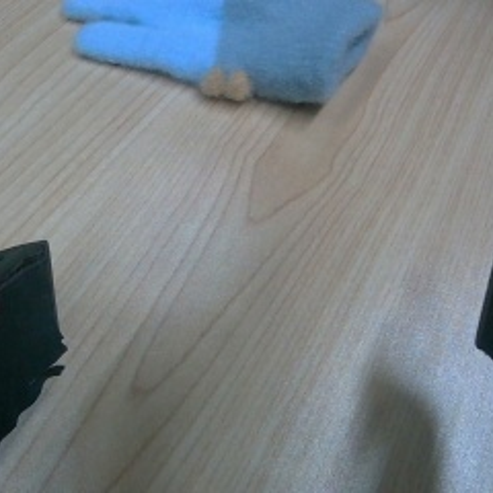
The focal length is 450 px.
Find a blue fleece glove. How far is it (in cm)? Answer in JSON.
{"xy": [276, 50], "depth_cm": 15.3}
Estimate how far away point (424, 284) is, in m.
0.124
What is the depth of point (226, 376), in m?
0.109
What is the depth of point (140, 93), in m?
0.166
